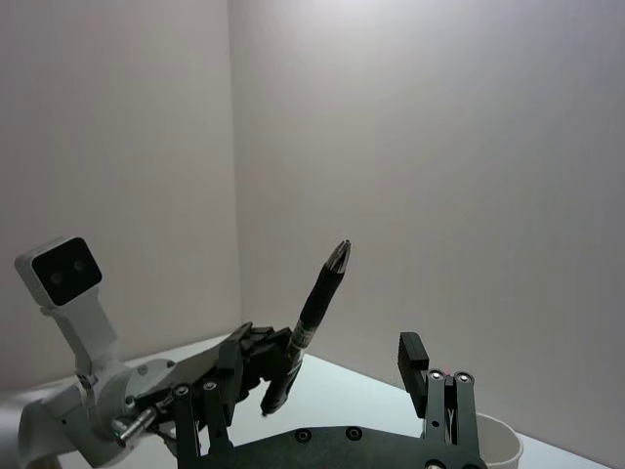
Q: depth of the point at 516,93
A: about 51.2 centimeters
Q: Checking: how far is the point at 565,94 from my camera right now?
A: about 47.2 centimeters
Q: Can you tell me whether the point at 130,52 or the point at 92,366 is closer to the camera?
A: the point at 92,366
